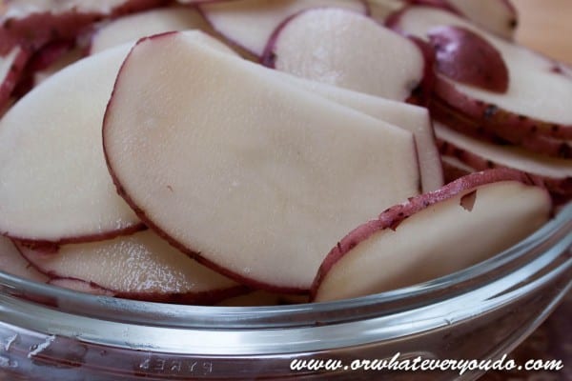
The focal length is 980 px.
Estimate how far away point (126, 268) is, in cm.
17.3
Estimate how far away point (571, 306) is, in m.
0.232
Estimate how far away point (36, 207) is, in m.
0.180
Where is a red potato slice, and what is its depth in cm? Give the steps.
Position in the image: (246, 162)
Opposite edges: (109, 108), (412, 193)
Span in pixels = √((412 − 109)² + (193 − 108)²) = 315 px
Actual span ≈ 5.8 cm
Distance from the camera = focal length × actual span / span in pixels = 980 × 5.8 / 315 = 18.0 cm
